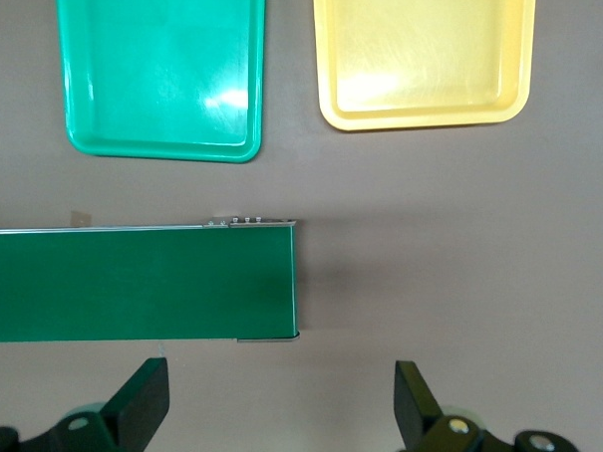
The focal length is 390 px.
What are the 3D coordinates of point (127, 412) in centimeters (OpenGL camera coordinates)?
(-5.3, -5.7, -11.7)

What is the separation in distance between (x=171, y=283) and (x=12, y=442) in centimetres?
40.1

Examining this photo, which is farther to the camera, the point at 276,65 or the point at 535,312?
the point at 535,312

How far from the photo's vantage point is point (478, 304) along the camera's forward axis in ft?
1.85

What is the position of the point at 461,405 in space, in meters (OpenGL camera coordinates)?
(0.255, -0.286, -0.598)

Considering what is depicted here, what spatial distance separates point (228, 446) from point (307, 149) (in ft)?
1.62

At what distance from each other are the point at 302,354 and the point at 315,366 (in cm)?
2.9

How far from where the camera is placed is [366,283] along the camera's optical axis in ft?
1.84

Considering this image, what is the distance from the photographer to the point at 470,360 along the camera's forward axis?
22.94 inches

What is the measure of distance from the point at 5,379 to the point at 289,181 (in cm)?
54.6

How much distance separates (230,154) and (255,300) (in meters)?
0.19

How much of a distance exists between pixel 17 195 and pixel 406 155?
21.55 inches

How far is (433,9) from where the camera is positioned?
48.6 centimetres

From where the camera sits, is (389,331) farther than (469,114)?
Yes

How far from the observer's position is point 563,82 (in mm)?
500

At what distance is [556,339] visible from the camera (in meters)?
0.57

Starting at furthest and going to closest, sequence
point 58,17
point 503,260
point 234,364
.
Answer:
point 234,364 → point 503,260 → point 58,17

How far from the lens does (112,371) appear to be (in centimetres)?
60.3

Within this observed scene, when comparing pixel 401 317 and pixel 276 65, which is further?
pixel 401 317

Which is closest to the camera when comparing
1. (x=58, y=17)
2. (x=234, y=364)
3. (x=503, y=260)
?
(x=58, y=17)

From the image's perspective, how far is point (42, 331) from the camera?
510mm

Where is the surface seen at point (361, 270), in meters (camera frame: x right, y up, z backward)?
(0.087, -0.064, -0.559)

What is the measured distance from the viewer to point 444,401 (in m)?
0.60
